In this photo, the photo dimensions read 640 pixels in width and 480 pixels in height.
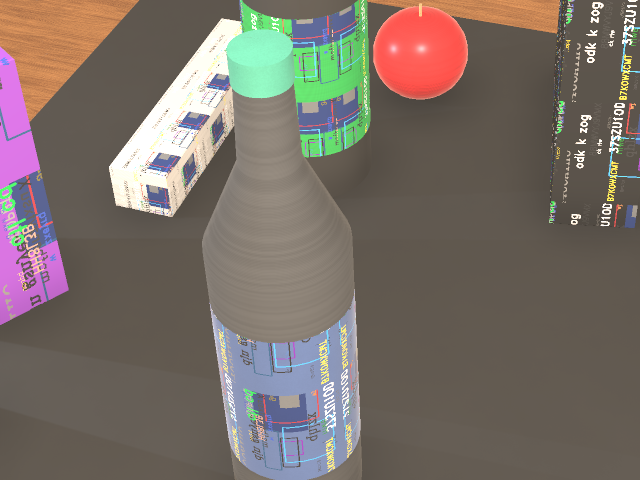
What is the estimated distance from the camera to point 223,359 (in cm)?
71.4

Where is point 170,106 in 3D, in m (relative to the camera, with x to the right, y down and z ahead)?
(-0.113, -0.101, 1.029)

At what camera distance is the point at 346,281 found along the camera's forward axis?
68.2 centimetres

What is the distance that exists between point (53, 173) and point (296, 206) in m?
0.435

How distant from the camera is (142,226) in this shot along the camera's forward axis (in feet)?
3.227

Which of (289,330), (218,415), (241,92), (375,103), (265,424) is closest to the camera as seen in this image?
(241,92)

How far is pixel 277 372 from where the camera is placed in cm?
69.5

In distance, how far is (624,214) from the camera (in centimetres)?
94.9

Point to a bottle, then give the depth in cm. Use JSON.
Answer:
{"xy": [281, 287], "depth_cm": 65.6}

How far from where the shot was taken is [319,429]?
2.395 ft

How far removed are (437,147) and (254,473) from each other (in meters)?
0.364

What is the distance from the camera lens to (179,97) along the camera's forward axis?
1037 millimetres

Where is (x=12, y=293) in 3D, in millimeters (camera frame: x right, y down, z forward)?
(-205, 36, 905)

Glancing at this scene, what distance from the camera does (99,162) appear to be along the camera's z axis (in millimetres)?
1043

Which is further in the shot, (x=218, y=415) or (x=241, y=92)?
(x=218, y=415)

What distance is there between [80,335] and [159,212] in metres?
0.128

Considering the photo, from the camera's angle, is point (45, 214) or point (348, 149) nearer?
point (45, 214)

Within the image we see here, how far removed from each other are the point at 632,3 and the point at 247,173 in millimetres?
321
